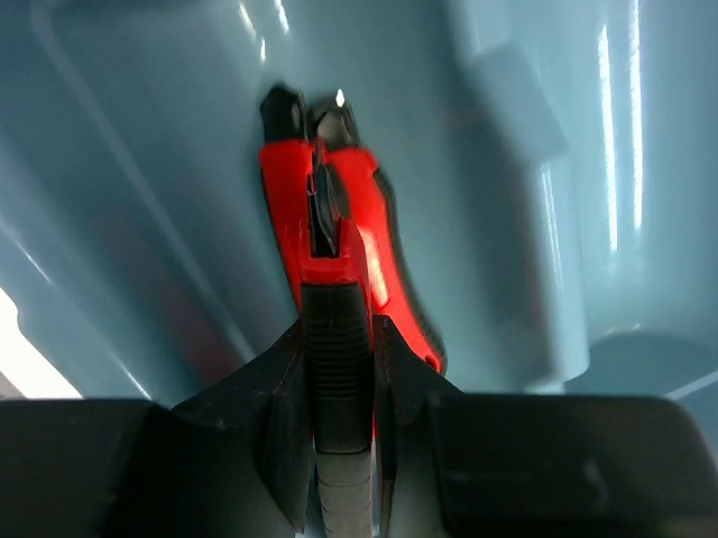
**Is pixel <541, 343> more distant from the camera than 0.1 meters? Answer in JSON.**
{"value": true}

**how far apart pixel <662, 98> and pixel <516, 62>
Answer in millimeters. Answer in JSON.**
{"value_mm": 109}

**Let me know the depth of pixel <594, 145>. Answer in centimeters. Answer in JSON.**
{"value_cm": 20.3}

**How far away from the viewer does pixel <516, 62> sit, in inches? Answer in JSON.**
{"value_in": 5.0}

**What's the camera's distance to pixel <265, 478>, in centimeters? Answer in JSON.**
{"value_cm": 7.4}

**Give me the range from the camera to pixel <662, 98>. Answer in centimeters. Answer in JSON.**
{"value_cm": 19.1}

